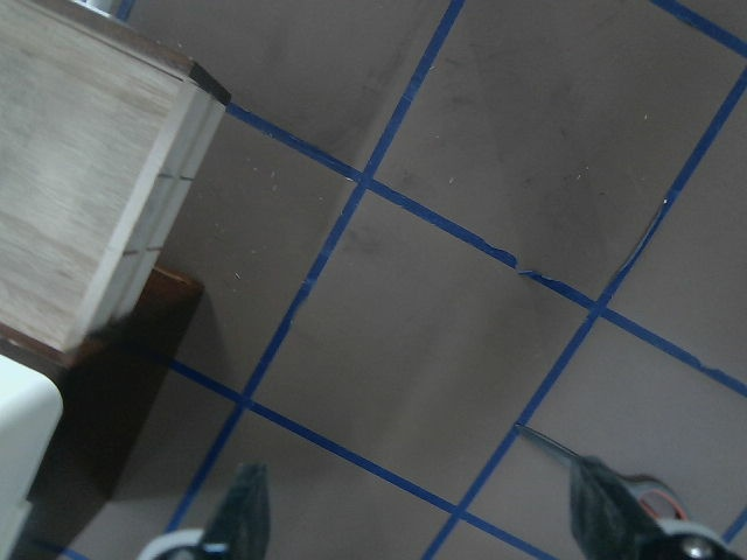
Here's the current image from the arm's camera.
Horizontally speaking, is the blade near 562,454 right of the tool tip? Reply YES or NO.
YES
Along the approach axis only, how far from the fingertips to the blade near 562,454?
34.0 centimetres
